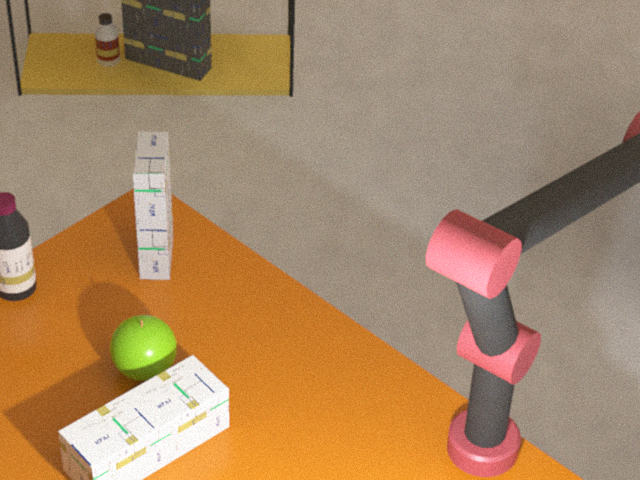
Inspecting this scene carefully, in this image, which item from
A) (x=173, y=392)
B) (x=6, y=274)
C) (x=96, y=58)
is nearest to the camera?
(x=173, y=392)

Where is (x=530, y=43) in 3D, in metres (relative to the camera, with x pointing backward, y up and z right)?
(-3.519, 0.458, 0.490)

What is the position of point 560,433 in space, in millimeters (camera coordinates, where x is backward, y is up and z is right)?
(-2644, -339, 421)

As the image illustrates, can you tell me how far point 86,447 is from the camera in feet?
5.588

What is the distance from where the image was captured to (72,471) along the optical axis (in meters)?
1.743

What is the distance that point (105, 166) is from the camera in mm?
3144

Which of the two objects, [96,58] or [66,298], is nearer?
[66,298]

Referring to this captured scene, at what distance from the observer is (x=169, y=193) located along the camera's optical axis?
198.5 centimetres

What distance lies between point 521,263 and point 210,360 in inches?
46.93

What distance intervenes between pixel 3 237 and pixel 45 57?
61.69 inches

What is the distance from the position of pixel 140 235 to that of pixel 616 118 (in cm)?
164.6

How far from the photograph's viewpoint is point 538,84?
11.159 ft

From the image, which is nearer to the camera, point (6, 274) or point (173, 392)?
point (173, 392)

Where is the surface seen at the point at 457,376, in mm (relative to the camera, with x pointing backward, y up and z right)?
(-2737, -247, 249)

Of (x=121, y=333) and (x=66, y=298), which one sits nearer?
(x=121, y=333)

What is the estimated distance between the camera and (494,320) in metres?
1.571

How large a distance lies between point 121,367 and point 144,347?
4.2cm

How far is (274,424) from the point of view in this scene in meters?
1.828

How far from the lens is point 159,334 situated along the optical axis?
1.837 meters

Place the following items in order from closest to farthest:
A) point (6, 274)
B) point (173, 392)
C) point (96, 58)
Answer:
1. point (173, 392)
2. point (6, 274)
3. point (96, 58)

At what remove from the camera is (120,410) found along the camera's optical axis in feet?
5.726

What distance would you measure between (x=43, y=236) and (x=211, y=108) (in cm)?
52.6

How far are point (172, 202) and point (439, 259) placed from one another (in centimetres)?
72.8
